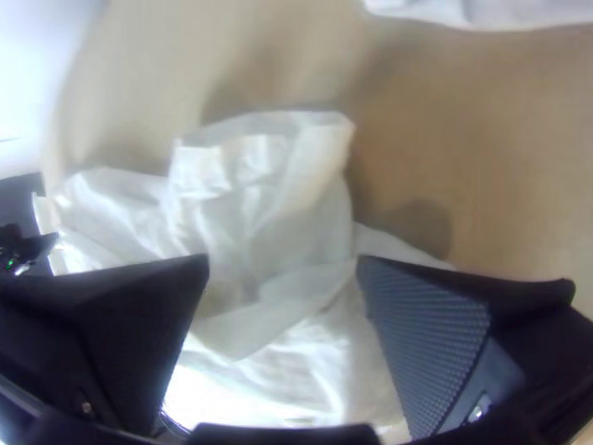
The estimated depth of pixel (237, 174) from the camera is 15.5 cm.
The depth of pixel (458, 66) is 11.4 cm.
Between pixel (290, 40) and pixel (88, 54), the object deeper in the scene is pixel (88, 54).
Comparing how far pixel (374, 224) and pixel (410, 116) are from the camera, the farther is pixel (374, 224).
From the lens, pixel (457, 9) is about 9.6 cm away.
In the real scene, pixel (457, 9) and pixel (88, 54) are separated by 46.4 cm, point to point.
